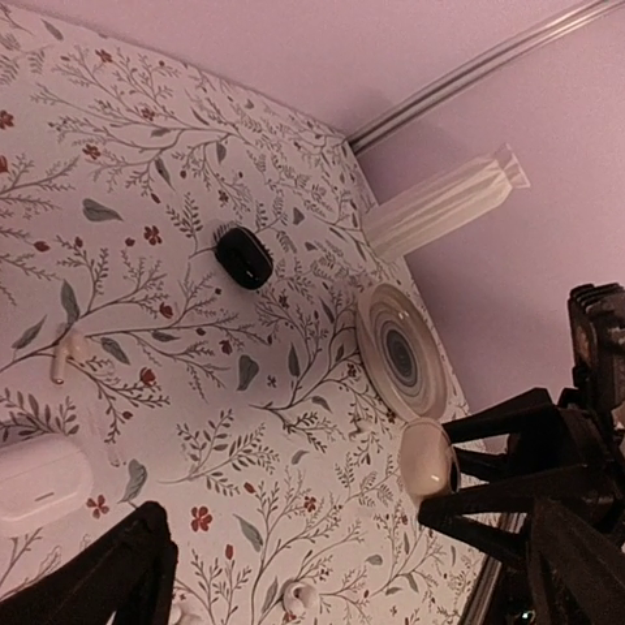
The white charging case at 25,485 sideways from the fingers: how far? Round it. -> 14 cm to the left
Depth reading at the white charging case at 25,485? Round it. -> 15 cm
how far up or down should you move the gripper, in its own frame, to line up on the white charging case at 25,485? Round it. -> 5 cm down
